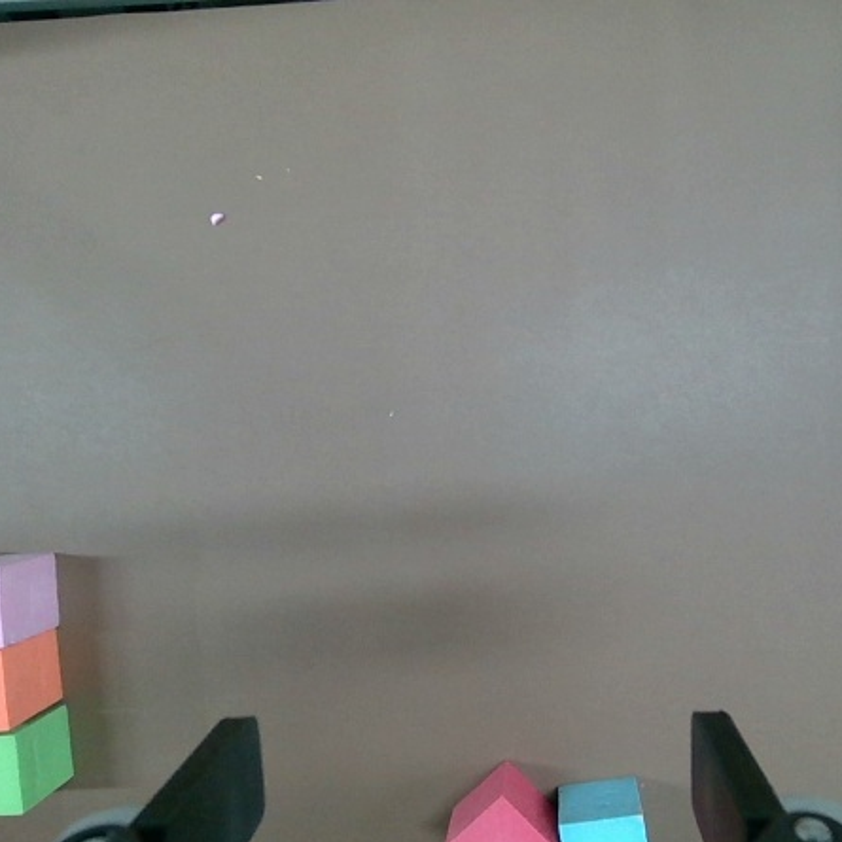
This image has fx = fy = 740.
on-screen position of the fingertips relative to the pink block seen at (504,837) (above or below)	above
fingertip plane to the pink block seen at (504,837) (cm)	33
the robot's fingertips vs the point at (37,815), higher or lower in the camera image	higher
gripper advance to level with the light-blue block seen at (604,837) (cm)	33
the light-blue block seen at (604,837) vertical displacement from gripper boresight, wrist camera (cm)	down 25
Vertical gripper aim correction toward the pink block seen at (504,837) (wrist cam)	down
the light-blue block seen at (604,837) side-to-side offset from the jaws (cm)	right 7
